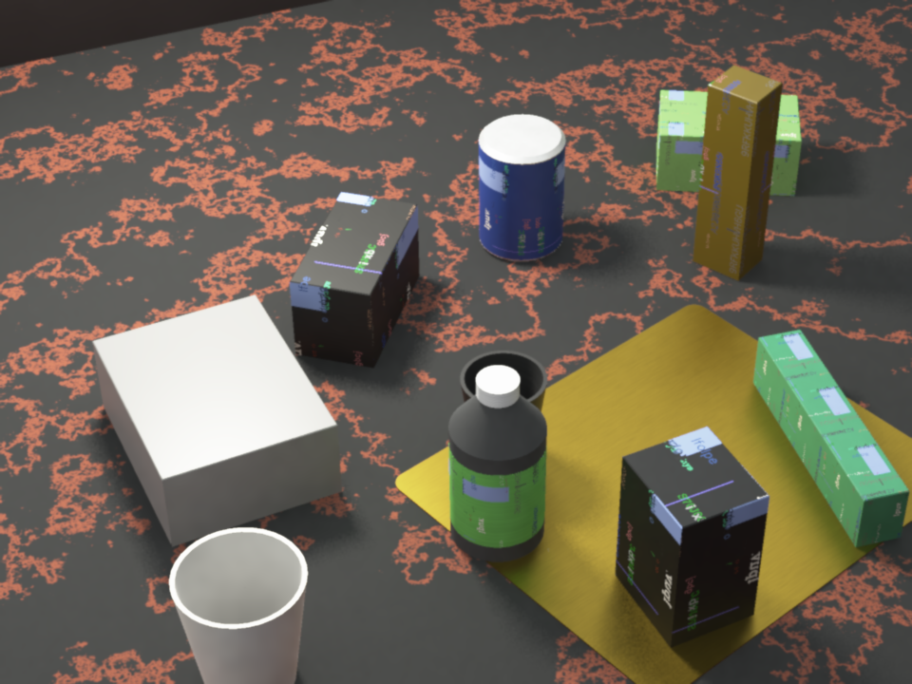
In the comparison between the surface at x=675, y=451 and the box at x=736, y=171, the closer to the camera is the surface at x=675, y=451.
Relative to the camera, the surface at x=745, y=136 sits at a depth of 1.52 m.
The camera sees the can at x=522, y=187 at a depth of 1.58 m.
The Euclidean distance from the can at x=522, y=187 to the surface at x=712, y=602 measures 0.45 m.
